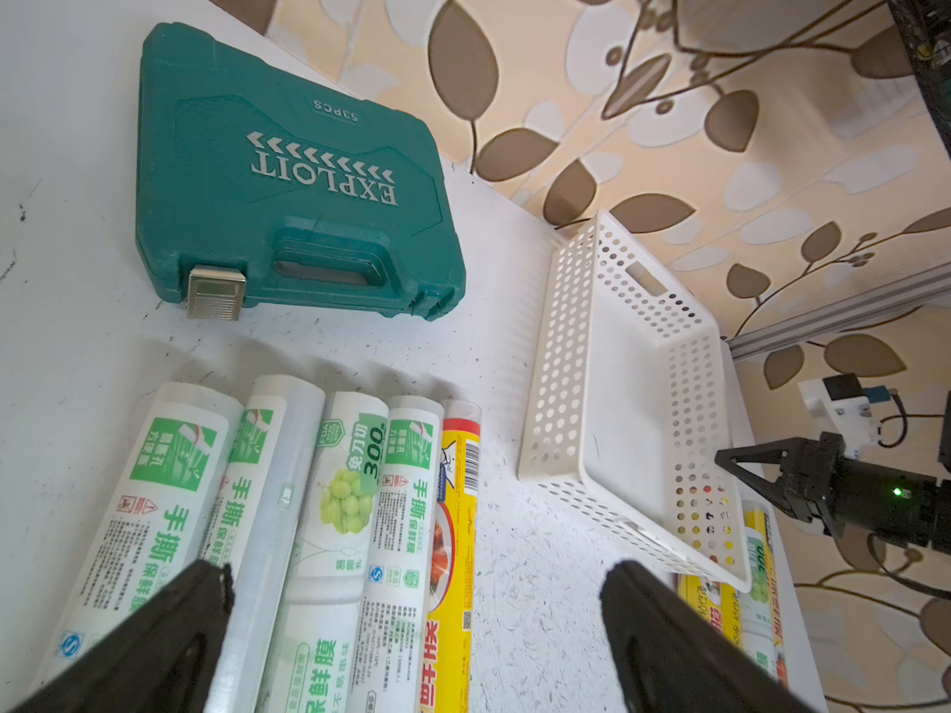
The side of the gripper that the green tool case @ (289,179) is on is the left.
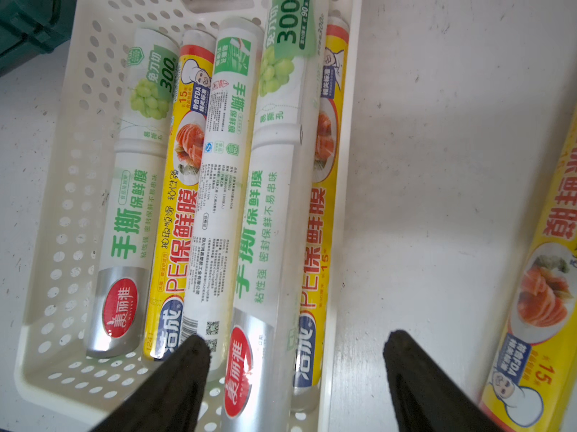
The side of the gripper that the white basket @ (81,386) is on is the left.
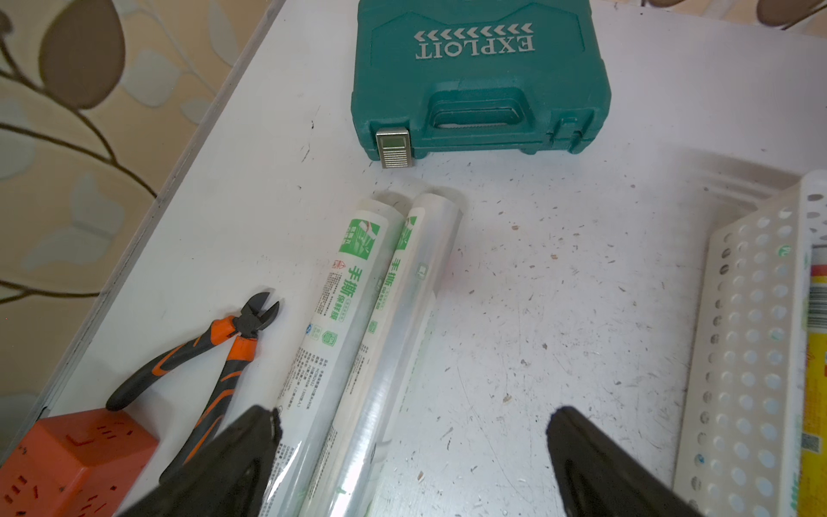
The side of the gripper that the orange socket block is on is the left.
